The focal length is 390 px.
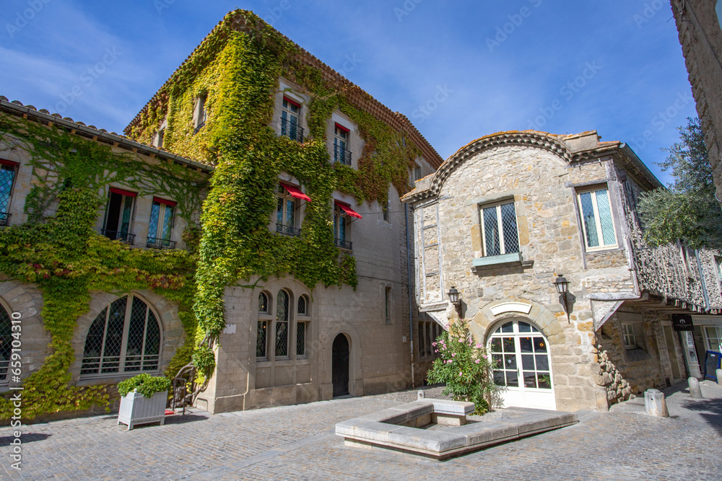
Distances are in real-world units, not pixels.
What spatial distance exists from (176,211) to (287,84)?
5706mm

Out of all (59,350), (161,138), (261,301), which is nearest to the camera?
(59,350)

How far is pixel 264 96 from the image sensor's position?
12.4m

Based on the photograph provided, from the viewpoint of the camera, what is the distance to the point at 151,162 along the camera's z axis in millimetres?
11062

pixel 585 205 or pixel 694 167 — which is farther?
pixel 585 205

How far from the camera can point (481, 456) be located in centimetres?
576

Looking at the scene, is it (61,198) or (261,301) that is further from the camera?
(261,301)

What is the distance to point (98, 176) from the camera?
1004cm

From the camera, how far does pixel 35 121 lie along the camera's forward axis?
9320 millimetres

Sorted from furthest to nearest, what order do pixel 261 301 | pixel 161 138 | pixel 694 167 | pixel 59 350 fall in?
pixel 161 138 > pixel 261 301 > pixel 59 350 > pixel 694 167

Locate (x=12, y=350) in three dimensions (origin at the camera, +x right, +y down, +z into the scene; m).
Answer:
(-7.24, 2.28, 8.12)

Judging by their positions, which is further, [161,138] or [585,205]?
[161,138]

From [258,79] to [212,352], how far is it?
8.31 metres

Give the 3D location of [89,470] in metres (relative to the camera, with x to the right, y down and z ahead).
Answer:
(-3.76, 3.19, 5.41)

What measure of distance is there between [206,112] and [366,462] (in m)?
11.5

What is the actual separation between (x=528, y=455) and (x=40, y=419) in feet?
31.8

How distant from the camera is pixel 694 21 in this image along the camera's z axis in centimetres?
387

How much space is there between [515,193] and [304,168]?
665 cm

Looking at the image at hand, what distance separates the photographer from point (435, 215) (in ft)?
39.1

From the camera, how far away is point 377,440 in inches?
235

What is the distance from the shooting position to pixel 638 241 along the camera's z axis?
934cm

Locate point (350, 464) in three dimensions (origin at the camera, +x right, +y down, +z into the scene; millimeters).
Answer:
(-148, 3167, 5527)

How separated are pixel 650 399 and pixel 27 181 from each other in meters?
14.7
